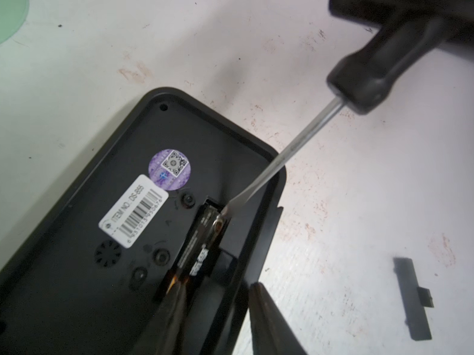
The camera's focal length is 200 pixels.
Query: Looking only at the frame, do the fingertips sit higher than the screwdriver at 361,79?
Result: No.
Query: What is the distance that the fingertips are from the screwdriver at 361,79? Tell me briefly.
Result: Estimated at 9.9 cm.
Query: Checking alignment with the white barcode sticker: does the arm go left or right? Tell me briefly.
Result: My answer: left.
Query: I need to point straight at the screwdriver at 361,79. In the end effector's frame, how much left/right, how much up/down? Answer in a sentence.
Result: Go 4.9 cm to the right and 8.5 cm up.
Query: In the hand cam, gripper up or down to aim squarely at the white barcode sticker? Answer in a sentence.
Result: Head up to aim at the white barcode sticker.
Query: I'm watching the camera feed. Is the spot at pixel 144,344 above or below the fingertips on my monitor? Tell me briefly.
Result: The spot at pixel 144,344 appears below the fingertips in the 2D image.
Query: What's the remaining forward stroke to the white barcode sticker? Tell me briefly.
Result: Around 2.3 cm to go.
